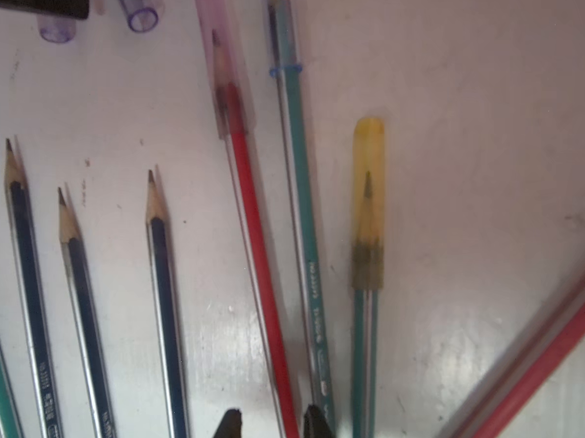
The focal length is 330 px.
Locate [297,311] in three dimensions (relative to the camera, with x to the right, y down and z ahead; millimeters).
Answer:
(1, 31, 114)

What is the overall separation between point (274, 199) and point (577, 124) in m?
0.09

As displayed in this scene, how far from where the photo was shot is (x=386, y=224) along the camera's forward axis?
4.16 inches

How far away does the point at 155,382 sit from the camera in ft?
0.42

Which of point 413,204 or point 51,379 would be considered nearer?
point 413,204

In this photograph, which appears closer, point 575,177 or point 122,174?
point 575,177

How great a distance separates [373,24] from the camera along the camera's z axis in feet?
0.34

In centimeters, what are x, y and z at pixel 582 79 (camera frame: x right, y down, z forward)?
(7.7, -3.4, 9.4)

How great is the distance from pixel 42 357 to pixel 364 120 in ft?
0.53

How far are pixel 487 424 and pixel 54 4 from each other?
182 millimetres

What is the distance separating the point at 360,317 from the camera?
0.350 ft

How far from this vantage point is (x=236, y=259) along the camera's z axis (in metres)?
0.12

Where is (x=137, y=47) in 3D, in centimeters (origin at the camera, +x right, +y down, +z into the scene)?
(-5.6, -5.7, 11.8)

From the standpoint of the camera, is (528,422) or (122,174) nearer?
(528,422)

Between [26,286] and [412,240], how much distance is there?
157mm

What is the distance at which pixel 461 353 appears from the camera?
0.10 metres

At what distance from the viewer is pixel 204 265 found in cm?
12.0

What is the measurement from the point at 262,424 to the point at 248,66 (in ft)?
0.39

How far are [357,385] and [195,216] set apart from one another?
0.08 m

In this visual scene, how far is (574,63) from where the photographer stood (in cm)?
9.4

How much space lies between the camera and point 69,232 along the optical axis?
12.9 cm
